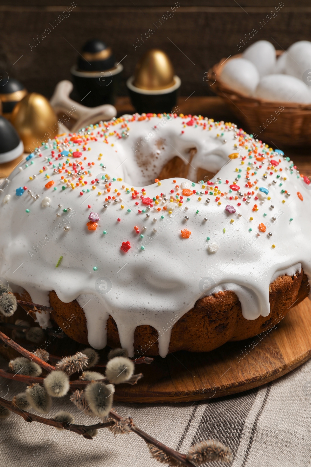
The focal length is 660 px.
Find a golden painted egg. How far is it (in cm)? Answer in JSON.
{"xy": [34, 121], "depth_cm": 67.8}
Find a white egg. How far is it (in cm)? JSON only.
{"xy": [240, 76], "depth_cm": 70.5}
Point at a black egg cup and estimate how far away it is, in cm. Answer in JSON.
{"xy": [154, 98], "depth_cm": 74.1}
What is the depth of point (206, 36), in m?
0.832
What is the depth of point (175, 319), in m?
0.496
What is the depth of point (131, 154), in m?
0.594
